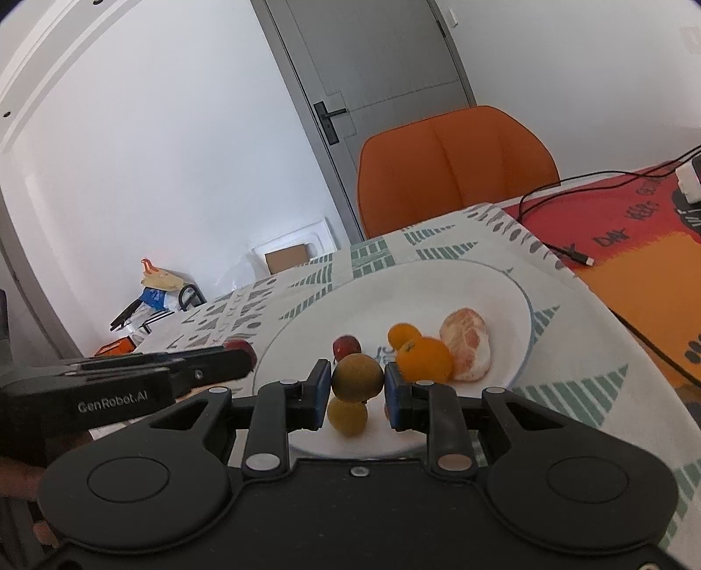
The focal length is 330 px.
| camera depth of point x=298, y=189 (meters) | 1.642 |
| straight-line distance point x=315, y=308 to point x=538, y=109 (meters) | 1.113 |
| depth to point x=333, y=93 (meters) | 1.413 |
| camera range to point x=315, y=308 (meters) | 0.305 |
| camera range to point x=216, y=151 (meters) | 1.529 |
